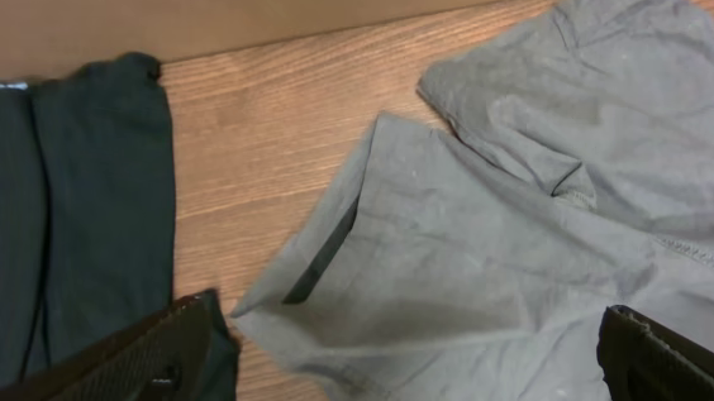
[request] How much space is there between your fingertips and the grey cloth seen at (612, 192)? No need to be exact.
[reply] about 36 cm
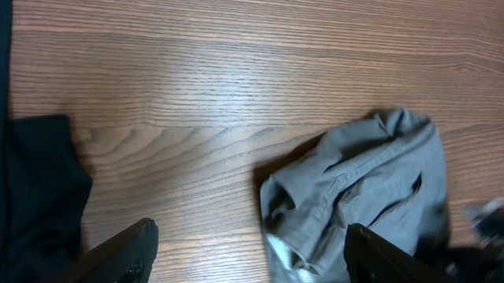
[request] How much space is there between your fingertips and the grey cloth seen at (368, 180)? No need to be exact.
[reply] about 26 cm
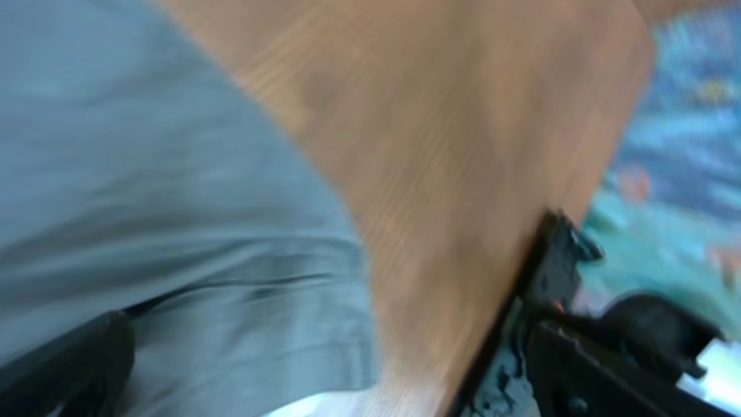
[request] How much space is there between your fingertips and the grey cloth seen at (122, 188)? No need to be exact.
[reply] about 25 cm
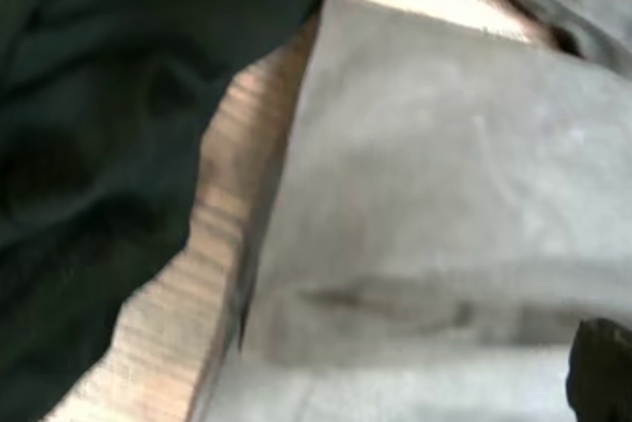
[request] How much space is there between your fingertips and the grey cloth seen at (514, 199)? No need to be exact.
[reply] about 11 cm
